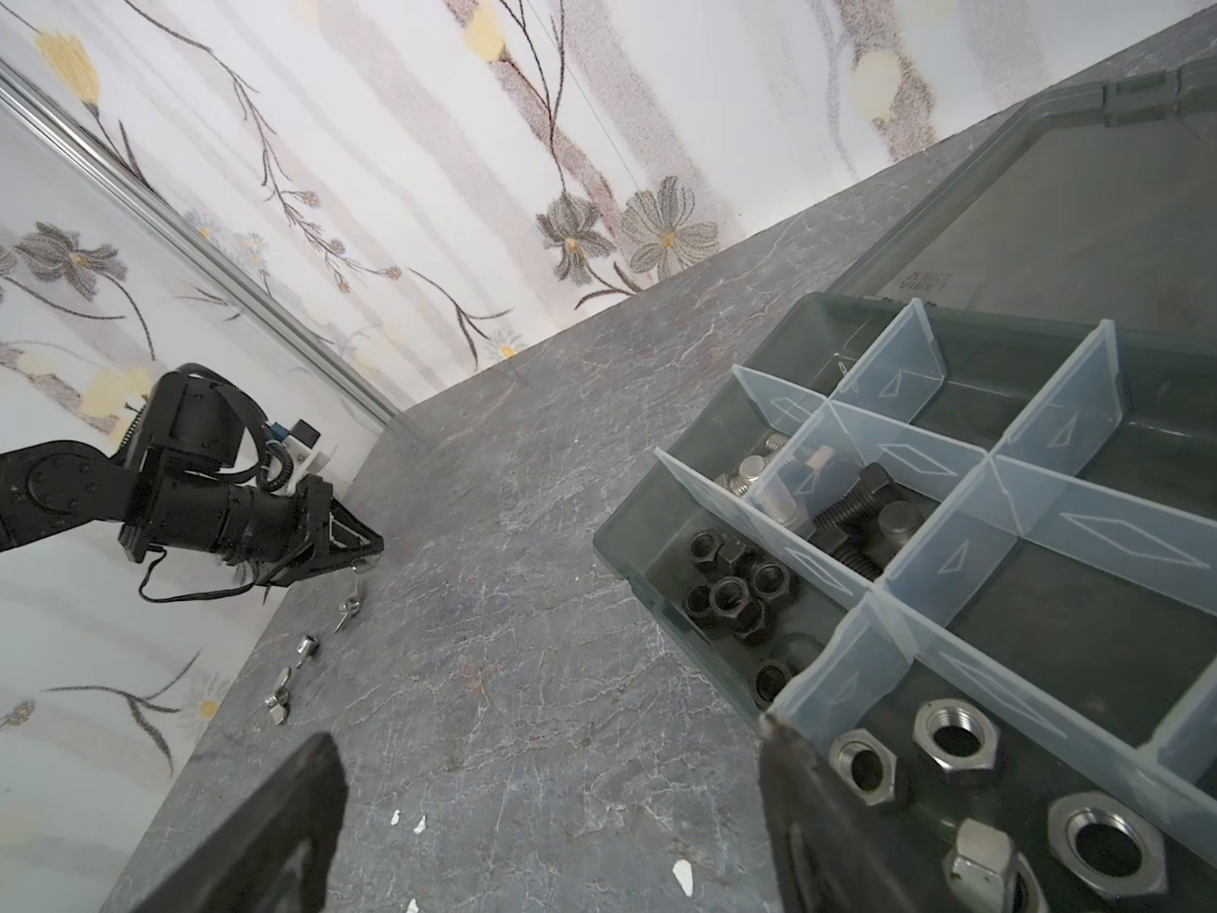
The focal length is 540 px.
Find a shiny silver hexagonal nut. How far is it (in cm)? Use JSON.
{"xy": [1107, 842], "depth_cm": 15.7}
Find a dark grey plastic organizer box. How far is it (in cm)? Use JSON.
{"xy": [1080, 599], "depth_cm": 19.7}
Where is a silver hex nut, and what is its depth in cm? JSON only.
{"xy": [864, 760], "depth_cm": 20.7}
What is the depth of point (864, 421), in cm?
24.3
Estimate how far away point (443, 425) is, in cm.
75.0
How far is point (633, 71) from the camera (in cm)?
47.6
